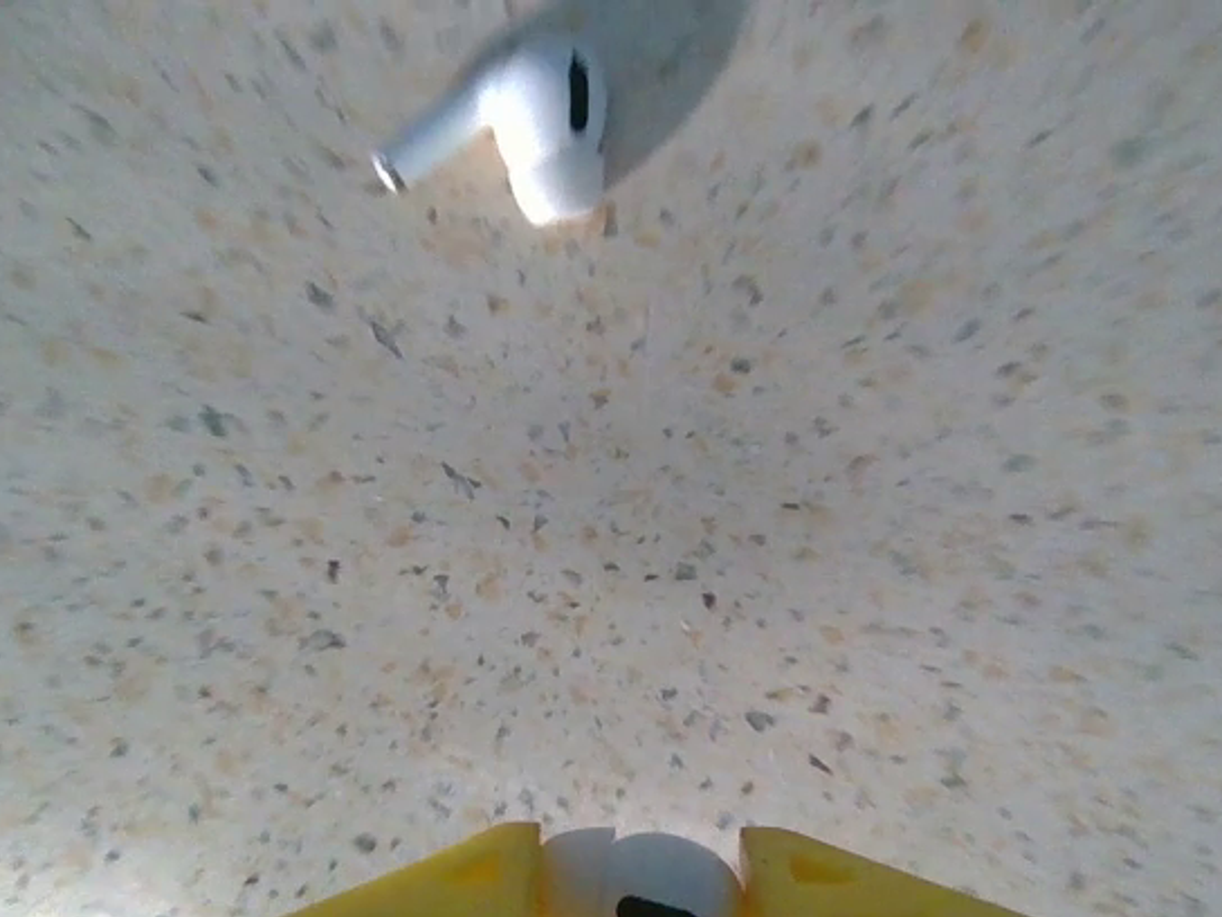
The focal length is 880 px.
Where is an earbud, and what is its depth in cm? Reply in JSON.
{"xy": [542, 100], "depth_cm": 10.9}
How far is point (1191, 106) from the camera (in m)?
0.12
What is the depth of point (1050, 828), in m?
0.14
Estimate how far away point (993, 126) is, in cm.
11.7
